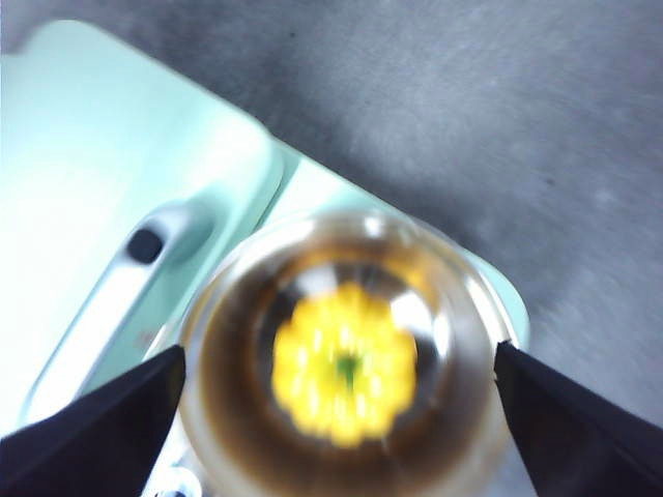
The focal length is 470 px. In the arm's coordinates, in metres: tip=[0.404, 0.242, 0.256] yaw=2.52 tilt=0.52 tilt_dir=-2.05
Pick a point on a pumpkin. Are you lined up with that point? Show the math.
Pumpkin: at (344, 364)
Going straight down, the gripper lands at: (358, 337)
Error right in the image ~ -0.007 m
Error up in the image ~ -0.014 m
Image right, in the arm's axes = (cos(yaw), sin(yaw)) = (cos(2.52), sin(2.52)) = (-0.813, 0.582)
Image up, in the arm's axes = (-sin(yaw), cos(yaw)) = (-0.582, -0.813)
Move = error right * image right + error up * image up = -0.007 * (-0.813, 0.582) + (-0.014) * (-0.582, -0.813) = (0.014, 0.007) m
Target = tip + move = (0.404, 0.242) + (0.014, 0.007) = (0.418, 0.249) m
Length of the move = sqrt(0.014**2 + 0.007**2) = 0.016 m
Lined up (within 0.02 m)? 0.016 < 0.02, so yes
